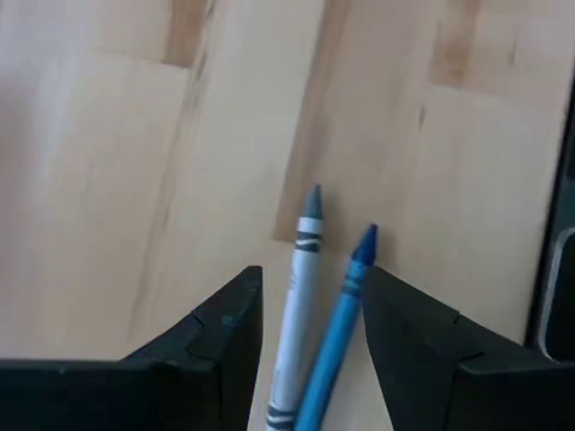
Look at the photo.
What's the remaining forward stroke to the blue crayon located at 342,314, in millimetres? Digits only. 17
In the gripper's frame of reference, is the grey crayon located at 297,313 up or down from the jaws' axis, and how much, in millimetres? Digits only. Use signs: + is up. -21
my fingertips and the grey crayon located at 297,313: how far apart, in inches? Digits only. 1.1
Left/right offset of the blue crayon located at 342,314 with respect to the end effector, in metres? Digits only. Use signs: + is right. +0.010
